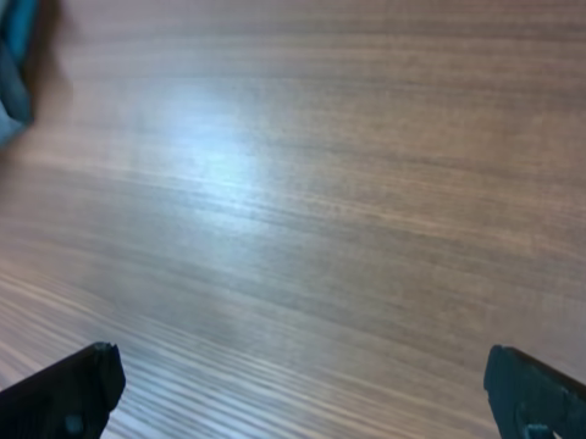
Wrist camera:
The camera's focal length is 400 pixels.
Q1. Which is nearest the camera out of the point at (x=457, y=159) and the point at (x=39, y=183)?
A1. The point at (x=457, y=159)

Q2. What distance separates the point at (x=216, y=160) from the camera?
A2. 36.4 centimetres

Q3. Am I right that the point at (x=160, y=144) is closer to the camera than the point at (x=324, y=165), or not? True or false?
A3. False

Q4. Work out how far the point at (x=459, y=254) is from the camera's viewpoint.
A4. 27.8 centimetres

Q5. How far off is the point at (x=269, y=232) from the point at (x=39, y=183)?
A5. 29.3 centimetres

